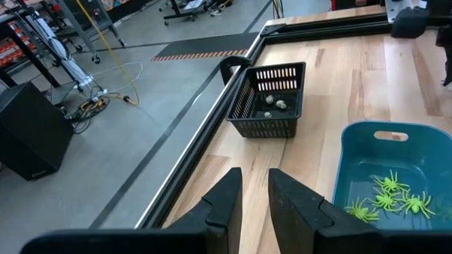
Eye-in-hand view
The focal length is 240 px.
From the camera's view, to which side is the gripper displaced from the lime green spider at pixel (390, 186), left or right?
Answer: left
As the camera sees it, are both 'the gripper isn't left of the lime green spider' and 'the lime green spider isn't right of the gripper' true?
Answer: no
